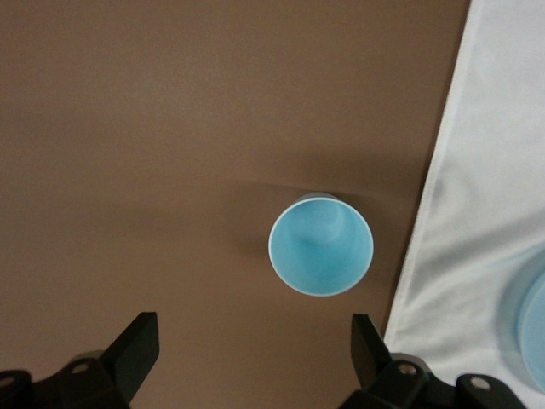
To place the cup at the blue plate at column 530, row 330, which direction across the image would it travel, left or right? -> Right.
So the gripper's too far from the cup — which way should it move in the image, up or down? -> Up.
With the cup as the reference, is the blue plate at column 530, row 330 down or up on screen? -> Down.
